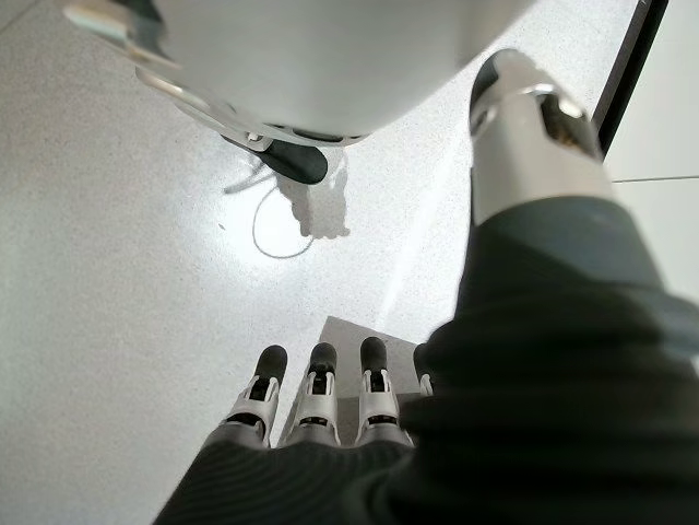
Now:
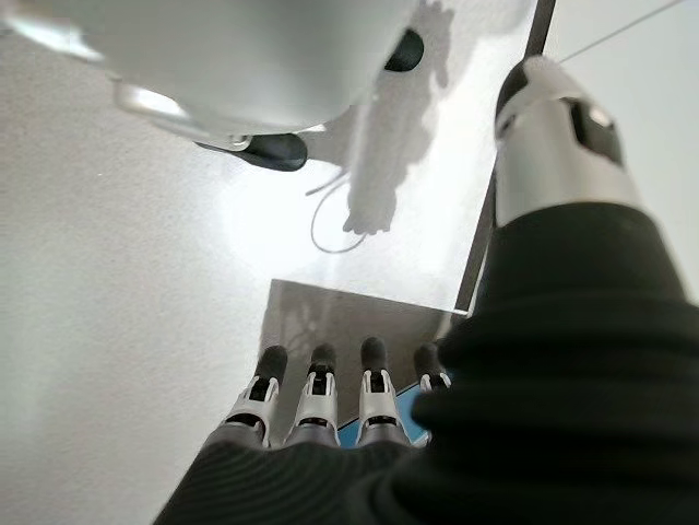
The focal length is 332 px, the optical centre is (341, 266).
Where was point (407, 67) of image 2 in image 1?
hidden
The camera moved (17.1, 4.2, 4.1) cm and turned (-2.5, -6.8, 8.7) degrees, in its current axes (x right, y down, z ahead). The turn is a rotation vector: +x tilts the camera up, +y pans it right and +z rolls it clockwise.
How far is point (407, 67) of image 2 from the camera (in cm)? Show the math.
Same point in image 1: hidden, so can't triangulate
Estimated depth ~ 45.6 cm
